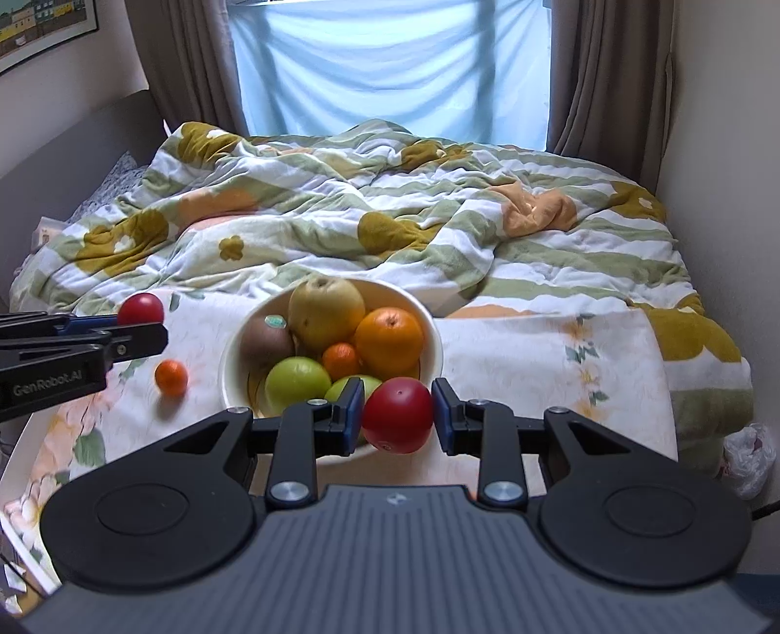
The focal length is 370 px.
> Suppose the arm on whichever side of the frame is closer handles the cloth seen at <183, 38>. Is that the right-side arm?
no
> If a depth cutoff kept only the closer of the red fruit seen at <399, 410> and the large orange seen at <388, 337>, would the red fruit seen at <399, 410> be kept?
yes
> Suppose the robot wants the bowl seen at <237, 377> dead centre in its view. Should it rotate the camera right or left?
left
> Compared with the red fruit seen at <399, 410>, does the large orange seen at <388, 337> need the focus ring turned more toward infinity?
yes
